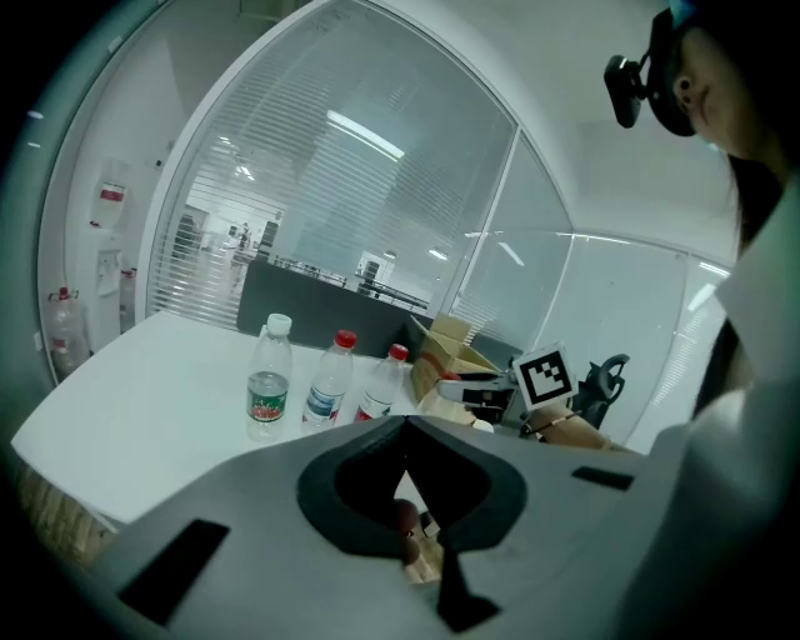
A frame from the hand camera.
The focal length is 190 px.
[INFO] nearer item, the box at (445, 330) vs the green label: the green label
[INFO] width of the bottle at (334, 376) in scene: 5.4 centimeters
